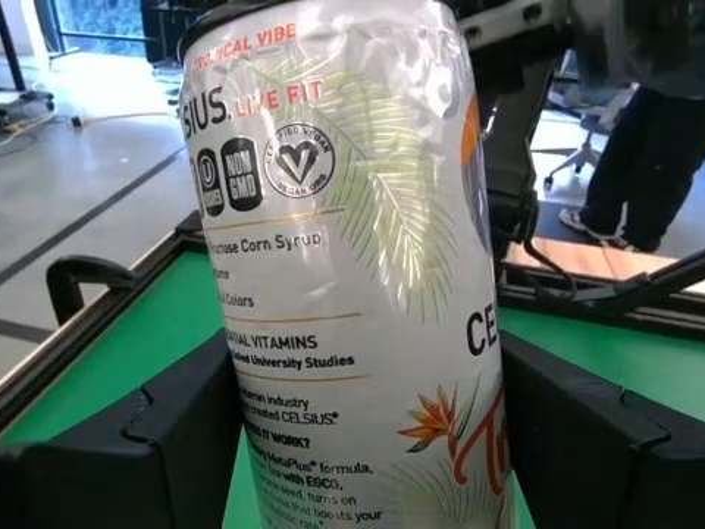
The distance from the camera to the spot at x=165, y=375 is 7.9 centimeters.
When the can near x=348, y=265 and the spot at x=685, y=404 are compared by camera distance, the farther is the spot at x=685, y=404.
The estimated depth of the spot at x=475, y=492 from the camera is 8.4 centimeters.
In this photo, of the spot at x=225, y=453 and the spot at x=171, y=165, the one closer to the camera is the spot at x=225, y=453.
